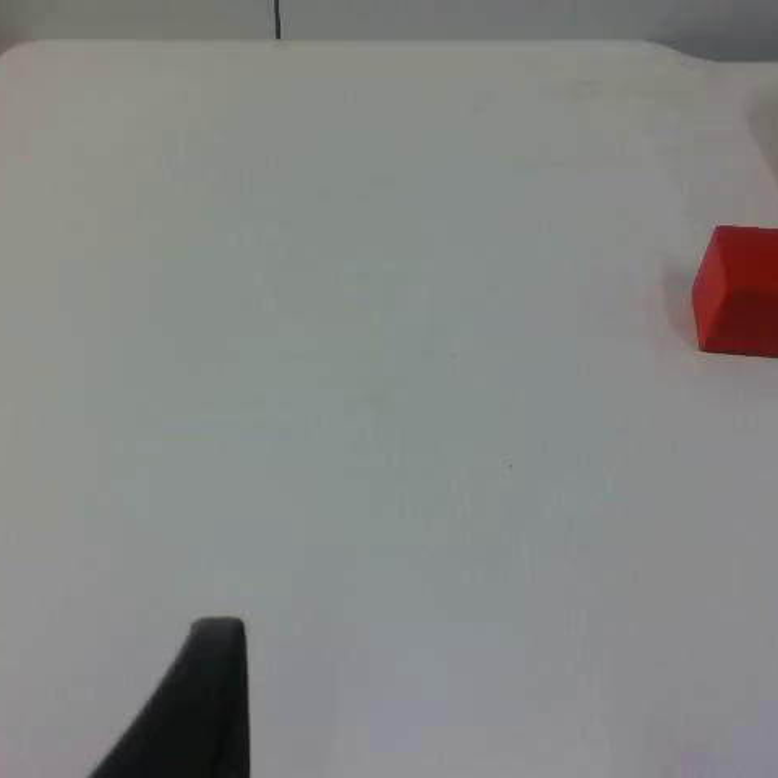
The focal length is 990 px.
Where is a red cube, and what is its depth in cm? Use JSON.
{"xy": [738, 292], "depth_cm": 50.2}
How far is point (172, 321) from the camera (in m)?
0.573
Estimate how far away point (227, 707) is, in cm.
13.1
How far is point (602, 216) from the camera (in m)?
0.620
